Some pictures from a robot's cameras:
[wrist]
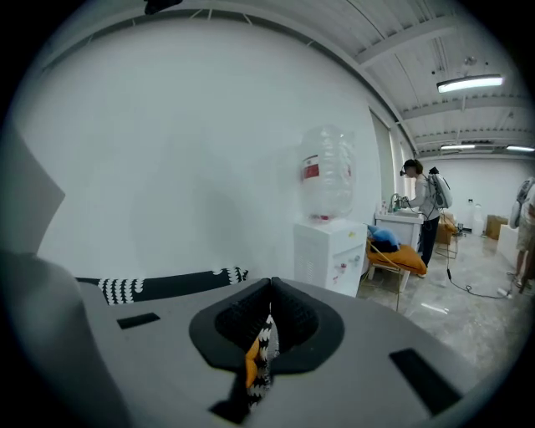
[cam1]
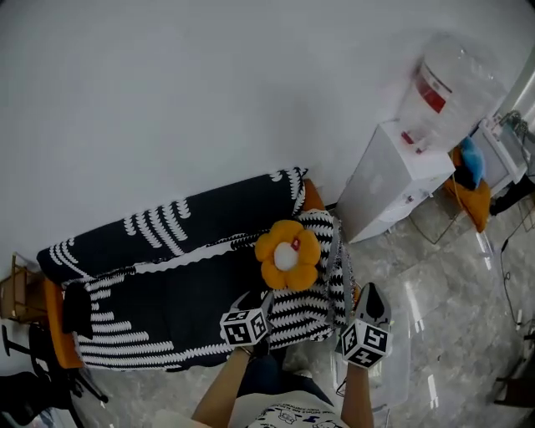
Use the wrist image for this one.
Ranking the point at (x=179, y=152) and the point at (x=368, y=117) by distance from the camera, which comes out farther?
The point at (x=368, y=117) is further away.

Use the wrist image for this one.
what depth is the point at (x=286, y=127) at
Its depth is about 0.674 metres.

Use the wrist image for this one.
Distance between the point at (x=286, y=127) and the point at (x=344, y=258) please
approx 0.797 metres

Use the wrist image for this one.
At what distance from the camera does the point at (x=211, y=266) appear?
Approximately 0.568 metres.

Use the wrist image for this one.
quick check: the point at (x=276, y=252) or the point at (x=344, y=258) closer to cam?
Looks like the point at (x=344, y=258).

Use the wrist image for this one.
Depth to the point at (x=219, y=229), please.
Somewhere near 0.577 metres.

